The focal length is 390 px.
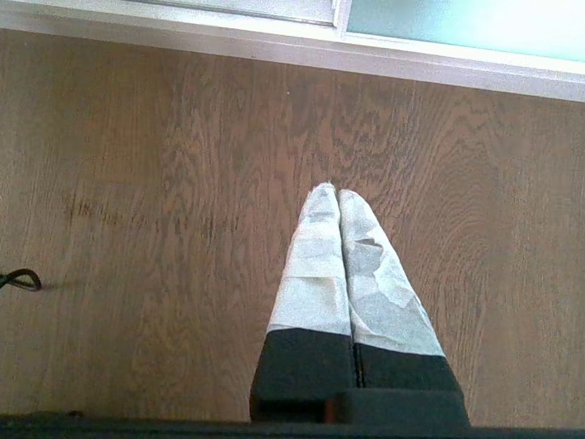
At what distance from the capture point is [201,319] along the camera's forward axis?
585 millimetres

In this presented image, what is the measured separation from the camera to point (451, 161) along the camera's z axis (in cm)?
59.1

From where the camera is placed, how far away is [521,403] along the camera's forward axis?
1.867ft

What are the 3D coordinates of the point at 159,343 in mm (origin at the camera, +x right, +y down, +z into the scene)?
(-196, 184, 583)

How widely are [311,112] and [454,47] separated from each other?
0.214m

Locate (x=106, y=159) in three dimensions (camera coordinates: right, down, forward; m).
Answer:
(-0.282, -0.091, 0.600)

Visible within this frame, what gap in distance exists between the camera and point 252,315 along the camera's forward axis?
1.918 ft

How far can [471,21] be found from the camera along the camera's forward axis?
45.2 centimetres

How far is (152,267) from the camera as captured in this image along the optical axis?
1.936 feet

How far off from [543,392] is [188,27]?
738 mm

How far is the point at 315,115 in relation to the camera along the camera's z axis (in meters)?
0.599

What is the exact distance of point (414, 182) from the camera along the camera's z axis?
59.2 centimetres

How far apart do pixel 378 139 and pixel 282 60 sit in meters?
0.189

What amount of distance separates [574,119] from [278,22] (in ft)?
1.542

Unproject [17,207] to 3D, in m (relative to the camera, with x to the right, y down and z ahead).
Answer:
(-0.416, -0.018, 0.596)

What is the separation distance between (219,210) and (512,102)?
0.476 m

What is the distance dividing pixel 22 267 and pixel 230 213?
0.323 meters

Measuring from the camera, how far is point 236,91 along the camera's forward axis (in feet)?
1.976
